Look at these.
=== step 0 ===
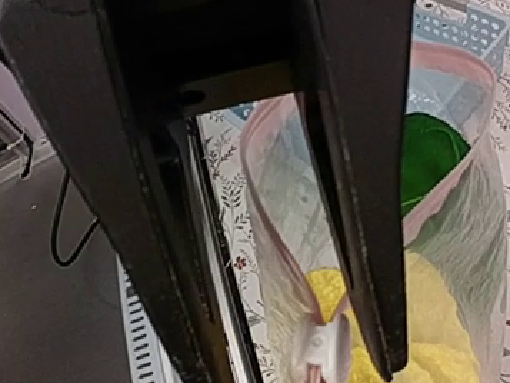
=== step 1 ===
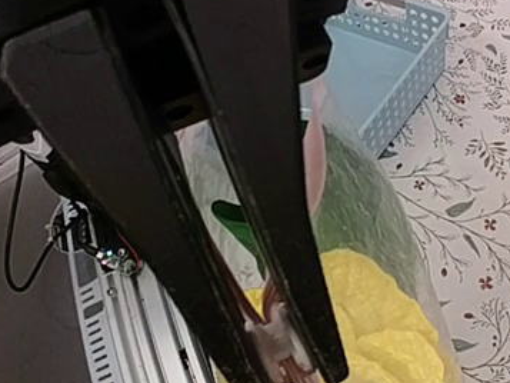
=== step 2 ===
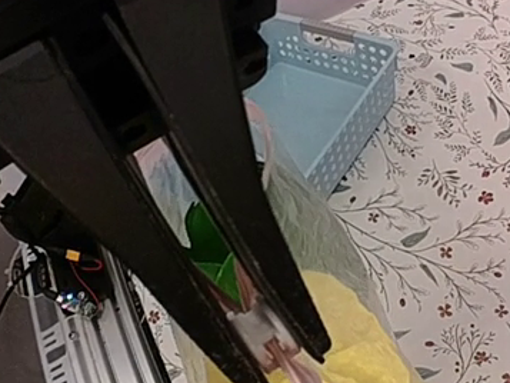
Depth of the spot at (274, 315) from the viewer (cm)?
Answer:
9.5
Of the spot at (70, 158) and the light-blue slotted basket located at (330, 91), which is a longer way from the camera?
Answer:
light-blue slotted basket located at (330, 91)
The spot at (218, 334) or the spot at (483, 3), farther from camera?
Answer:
spot at (483, 3)
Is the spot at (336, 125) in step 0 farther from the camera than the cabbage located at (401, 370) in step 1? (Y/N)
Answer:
N.
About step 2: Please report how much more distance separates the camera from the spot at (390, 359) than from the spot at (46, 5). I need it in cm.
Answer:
9.6
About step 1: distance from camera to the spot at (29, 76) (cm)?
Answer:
7.1
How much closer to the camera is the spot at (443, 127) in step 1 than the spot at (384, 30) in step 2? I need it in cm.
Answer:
15.5
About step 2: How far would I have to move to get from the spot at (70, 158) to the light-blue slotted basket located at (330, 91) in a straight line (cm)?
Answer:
57.5
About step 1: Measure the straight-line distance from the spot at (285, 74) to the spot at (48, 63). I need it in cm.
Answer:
3.9
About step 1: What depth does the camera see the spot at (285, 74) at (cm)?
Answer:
7.7
